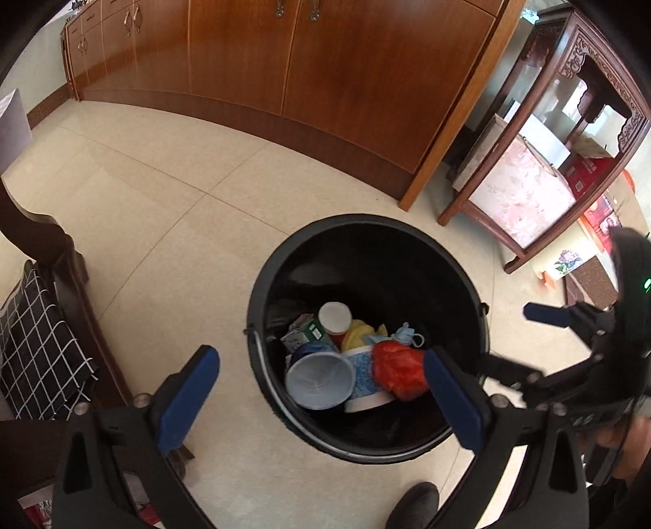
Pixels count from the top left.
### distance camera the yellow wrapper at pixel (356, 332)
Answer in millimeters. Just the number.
379

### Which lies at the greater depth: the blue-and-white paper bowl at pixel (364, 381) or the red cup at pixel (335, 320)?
red cup

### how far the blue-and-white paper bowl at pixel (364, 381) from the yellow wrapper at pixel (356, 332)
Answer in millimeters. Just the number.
99

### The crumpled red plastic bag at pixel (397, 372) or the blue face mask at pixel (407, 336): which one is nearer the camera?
crumpled red plastic bag

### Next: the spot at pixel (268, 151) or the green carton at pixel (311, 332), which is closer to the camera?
green carton at pixel (311, 332)

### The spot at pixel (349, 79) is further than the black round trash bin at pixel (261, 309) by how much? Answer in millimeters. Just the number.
220

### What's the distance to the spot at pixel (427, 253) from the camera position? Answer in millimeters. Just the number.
269

